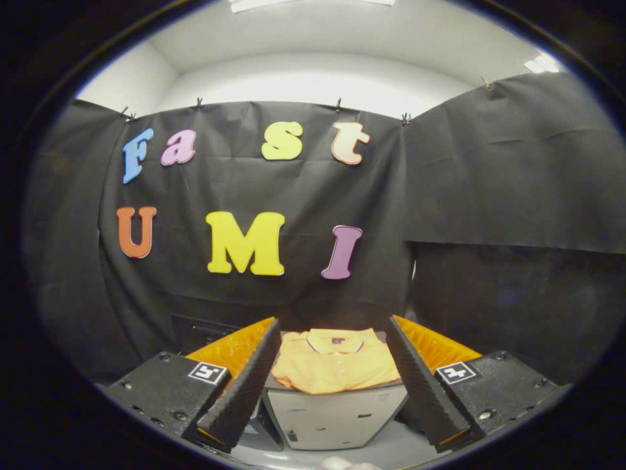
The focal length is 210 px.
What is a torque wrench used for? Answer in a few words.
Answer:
Tightening bolts to a set torque
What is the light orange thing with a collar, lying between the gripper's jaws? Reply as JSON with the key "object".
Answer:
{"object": "polo shirt"}
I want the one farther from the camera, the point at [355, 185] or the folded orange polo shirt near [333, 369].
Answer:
the point at [355, 185]
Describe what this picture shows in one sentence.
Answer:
A fisheye view past two gripper jaws shows a folded light orange polo shirt on a whitish box, in front of a black curtain with colourful letters spelling "Fast UMI".
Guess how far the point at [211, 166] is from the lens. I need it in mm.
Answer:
886 mm
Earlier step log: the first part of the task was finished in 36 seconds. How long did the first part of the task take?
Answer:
36 seconds
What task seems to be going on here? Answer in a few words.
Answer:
Handling a folded shirt, perhaps folding it or picking it up
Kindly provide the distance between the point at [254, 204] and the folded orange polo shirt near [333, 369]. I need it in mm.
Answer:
792 mm
